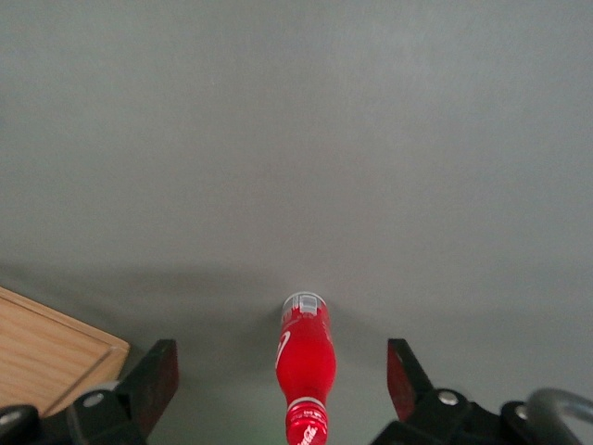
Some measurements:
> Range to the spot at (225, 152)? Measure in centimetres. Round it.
about 37 cm
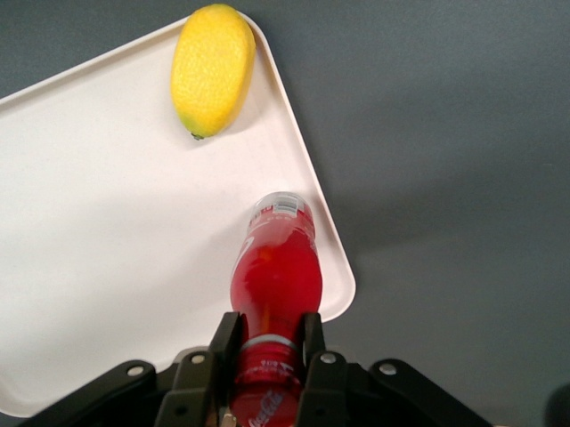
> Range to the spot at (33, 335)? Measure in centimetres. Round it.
about 32 cm
